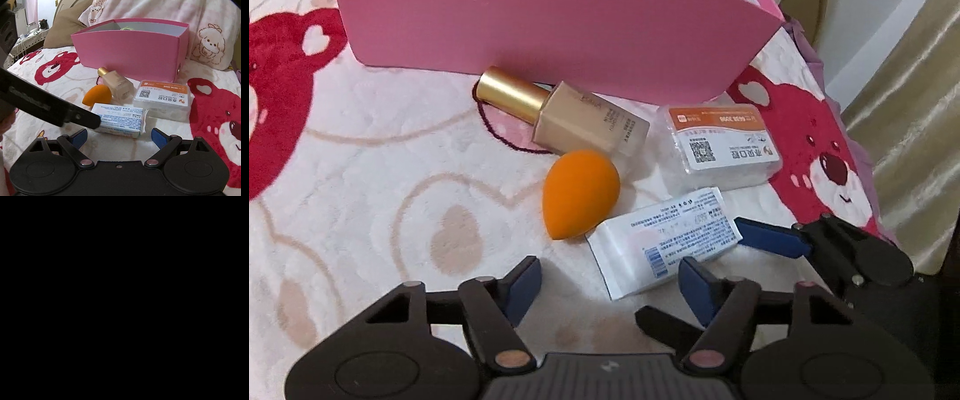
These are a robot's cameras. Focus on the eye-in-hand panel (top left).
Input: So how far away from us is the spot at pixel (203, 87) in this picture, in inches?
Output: 7.4 inches
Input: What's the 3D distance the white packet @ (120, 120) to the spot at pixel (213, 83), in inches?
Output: 9.2 inches
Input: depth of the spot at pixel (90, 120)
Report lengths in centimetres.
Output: 11.7 centimetres
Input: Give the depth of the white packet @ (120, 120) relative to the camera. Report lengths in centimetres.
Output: 14.8 centimetres
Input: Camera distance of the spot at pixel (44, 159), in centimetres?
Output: 5.0 centimetres
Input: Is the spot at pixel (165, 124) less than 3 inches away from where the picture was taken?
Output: no
